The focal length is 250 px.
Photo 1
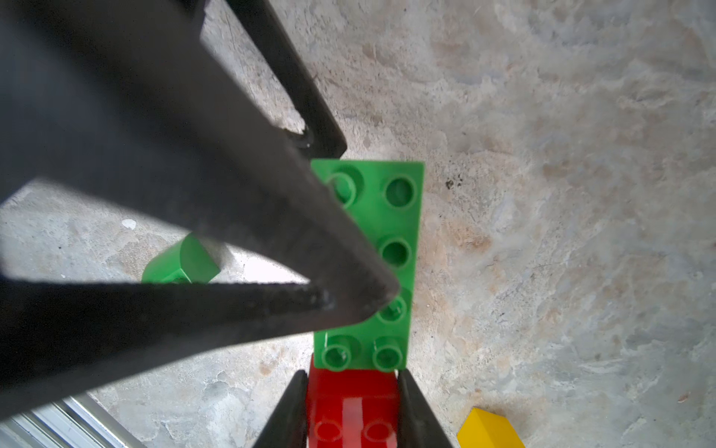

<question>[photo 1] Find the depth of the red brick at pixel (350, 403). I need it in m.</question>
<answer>0.077m</answer>
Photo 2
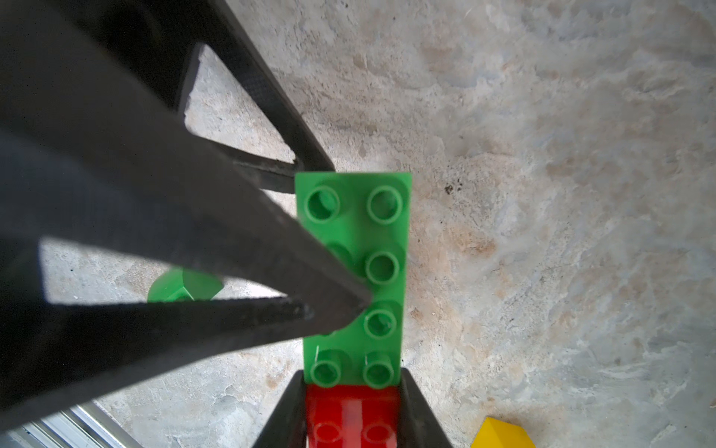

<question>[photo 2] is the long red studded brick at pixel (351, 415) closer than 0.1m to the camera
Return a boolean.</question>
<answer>true</answer>
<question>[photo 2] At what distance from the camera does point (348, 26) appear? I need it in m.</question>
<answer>0.144m</answer>
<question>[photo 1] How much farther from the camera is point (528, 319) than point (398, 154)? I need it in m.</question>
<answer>0.028m</answer>
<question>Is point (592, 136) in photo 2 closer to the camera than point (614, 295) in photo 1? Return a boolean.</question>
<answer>true</answer>
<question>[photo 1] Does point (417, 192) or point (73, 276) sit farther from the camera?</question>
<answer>point (73, 276)</answer>
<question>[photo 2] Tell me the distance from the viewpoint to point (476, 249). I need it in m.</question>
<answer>0.171m</answer>
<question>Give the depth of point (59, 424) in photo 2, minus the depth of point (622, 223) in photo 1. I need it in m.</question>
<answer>0.040m</answer>
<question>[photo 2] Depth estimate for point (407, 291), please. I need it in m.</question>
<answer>0.179m</answer>
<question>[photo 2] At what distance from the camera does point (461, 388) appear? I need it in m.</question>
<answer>0.196m</answer>
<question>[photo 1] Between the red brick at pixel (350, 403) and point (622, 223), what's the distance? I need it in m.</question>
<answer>0.219m</answer>
